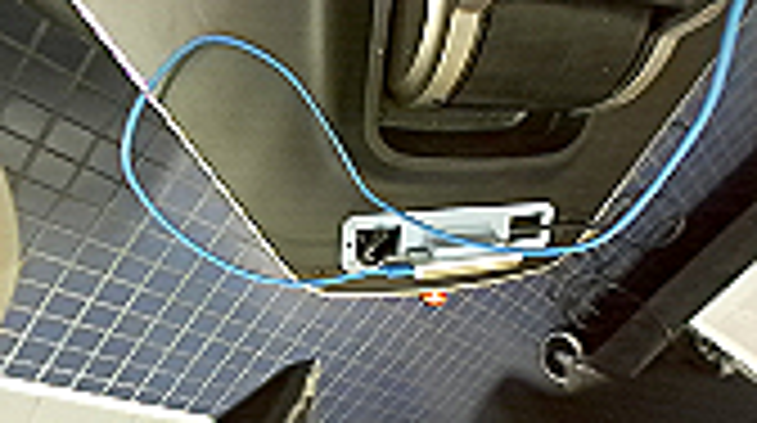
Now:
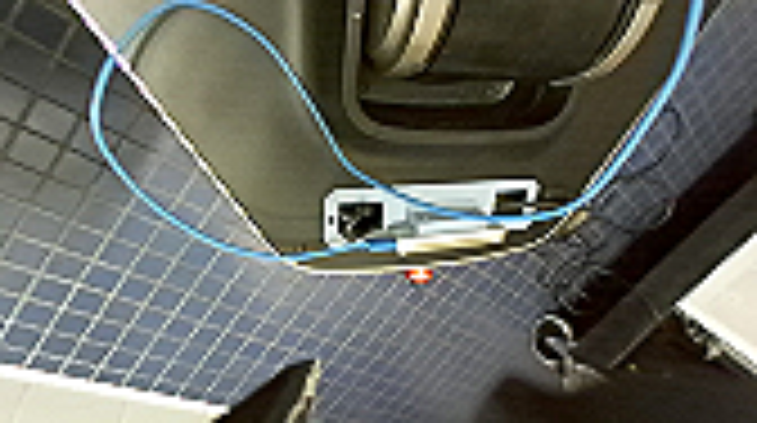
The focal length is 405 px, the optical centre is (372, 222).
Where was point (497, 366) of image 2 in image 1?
[505, 380]
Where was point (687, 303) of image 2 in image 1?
[699, 321]
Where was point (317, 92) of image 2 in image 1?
[339, 123]
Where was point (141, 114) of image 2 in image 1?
[158, 132]
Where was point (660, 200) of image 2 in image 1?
[670, 214]
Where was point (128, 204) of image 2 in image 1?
[142, 222]
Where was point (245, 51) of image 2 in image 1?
[269, 85]
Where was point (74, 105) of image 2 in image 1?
[89, 123]
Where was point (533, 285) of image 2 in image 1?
[542, 299]
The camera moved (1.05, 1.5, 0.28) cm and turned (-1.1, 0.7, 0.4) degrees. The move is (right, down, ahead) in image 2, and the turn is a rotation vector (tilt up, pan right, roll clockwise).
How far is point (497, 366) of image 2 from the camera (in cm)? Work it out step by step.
Match in image 1: (505, 380)
Lens distortion: small
Corrected for the turn = (505, 380) rotated by (1.1, -0.7, -0.4) degrees = (500, 370)
Disparity in y = 370 − 366 = 4 px, too small to triangulate
Depth by eye ≈ 118.6 cm
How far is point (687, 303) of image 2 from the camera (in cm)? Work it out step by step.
Match in image 1: (699, 321)
Lens distortion: small
Corrected for the turn = (699, 321) rotated by (1.1, -0.7, -0.4) degrees = (690, 310)
Disparity in y = 310 − 303 = 7 px, too small to triangulate
Depth by eye ≈ 95.9 cm
